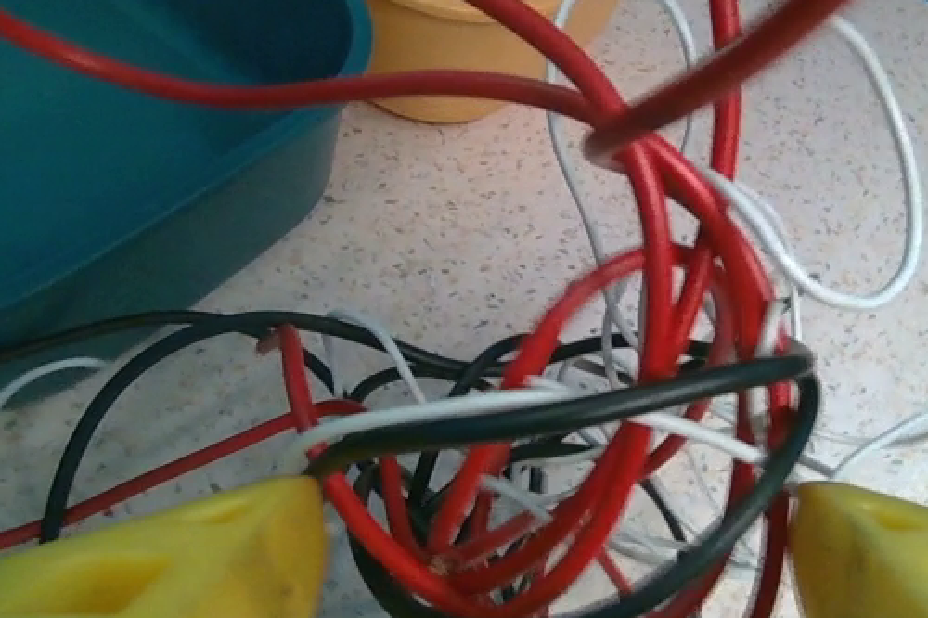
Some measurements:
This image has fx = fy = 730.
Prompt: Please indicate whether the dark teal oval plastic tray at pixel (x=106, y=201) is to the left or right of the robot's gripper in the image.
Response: Left.

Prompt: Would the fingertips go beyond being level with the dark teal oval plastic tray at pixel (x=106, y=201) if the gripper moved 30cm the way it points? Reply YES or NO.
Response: YES.

